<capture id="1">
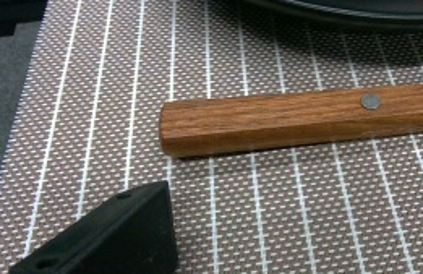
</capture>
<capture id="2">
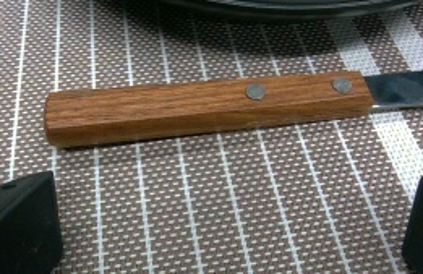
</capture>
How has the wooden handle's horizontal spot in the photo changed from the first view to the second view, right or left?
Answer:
left
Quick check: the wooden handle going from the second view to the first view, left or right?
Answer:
right
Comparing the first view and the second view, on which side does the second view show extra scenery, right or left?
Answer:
right
